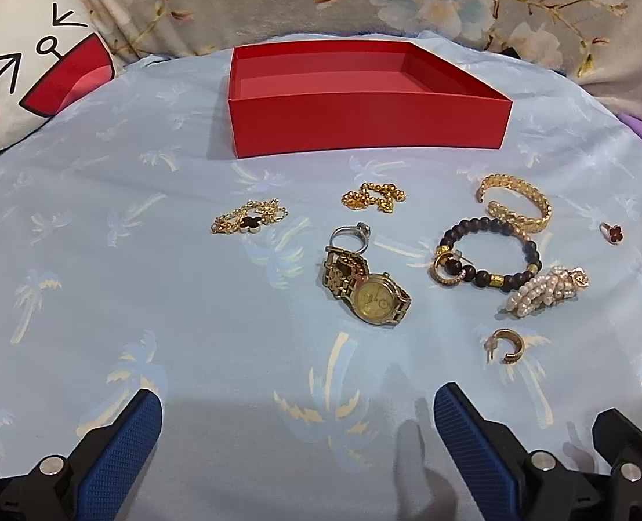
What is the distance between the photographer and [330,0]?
1.618 ft

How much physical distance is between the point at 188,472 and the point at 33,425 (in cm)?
8.1

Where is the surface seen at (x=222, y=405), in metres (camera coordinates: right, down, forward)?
(-0.038, 0.056, 0.127)

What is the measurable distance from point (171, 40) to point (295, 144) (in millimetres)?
484

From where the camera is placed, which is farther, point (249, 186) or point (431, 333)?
point (249, 186)

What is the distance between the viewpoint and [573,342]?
147 millimetres

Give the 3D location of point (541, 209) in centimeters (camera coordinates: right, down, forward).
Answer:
(16.5, -4.0, 22.8)

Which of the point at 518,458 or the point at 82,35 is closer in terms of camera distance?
the point at 518,458

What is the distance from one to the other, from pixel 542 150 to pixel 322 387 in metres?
0.336

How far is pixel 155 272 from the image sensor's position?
177 mm

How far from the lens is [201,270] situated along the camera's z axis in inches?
7.00

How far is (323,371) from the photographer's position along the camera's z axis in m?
0.139

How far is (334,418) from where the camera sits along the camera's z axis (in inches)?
4.90

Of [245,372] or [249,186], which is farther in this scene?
[249,186]

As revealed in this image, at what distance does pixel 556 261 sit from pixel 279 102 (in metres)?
0.215

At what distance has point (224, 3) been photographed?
485 millimetres

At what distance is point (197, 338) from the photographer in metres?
0.149
